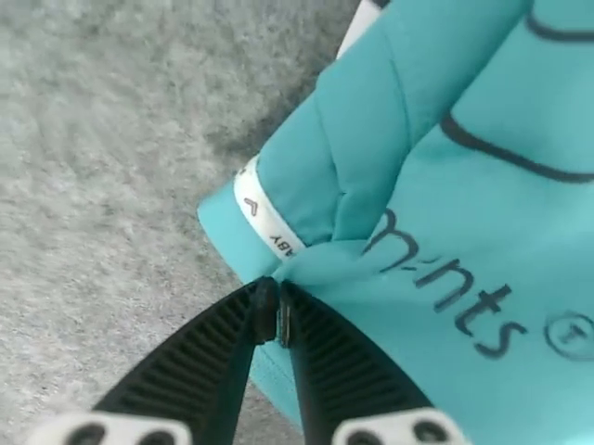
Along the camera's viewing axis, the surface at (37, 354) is 0.216 m out.
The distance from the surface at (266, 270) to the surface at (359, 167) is 0.044 m.
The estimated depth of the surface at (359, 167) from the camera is 0.115 m.
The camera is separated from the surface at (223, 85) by 0.133 m.
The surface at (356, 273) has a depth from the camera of 0.124 m.
